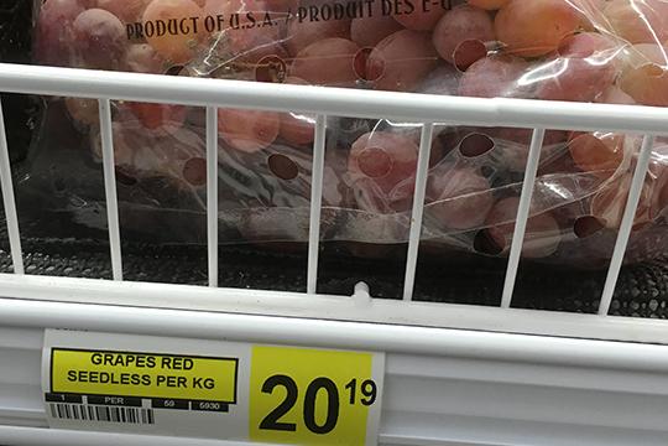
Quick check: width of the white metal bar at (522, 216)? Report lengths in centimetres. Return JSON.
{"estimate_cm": 0.3}
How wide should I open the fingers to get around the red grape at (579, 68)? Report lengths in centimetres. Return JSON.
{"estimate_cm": 1.9}
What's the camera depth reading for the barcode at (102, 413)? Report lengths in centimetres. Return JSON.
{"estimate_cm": 39.2}
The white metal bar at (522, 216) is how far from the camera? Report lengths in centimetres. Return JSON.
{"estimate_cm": 37.5}
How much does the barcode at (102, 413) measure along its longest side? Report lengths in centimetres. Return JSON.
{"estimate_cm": 3.0}
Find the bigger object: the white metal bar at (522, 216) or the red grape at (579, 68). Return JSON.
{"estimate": "white metal bar"}
